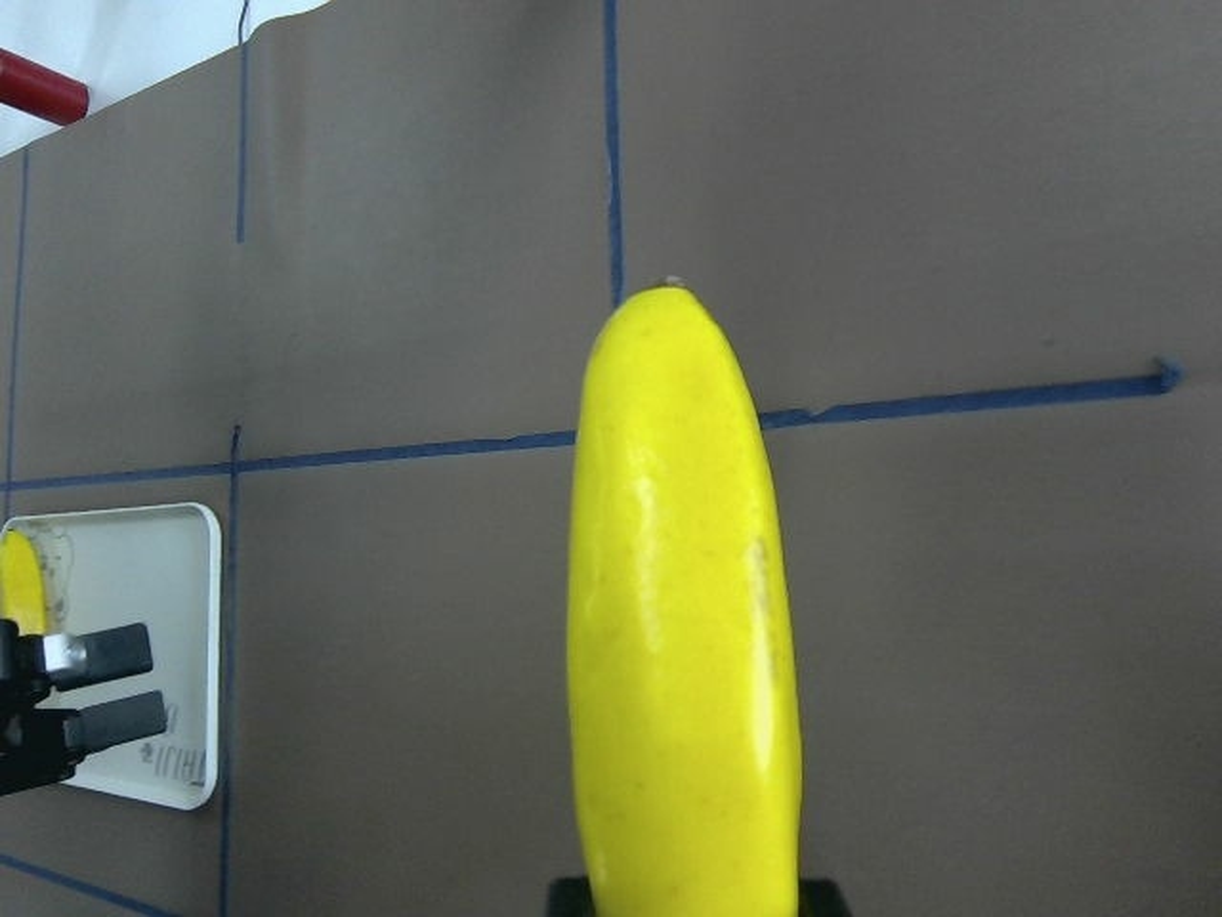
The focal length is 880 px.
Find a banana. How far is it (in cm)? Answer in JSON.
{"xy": [680, 644], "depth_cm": 13.6}
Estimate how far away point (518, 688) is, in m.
0.606
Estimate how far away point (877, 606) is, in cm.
48.6
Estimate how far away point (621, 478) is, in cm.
15.1
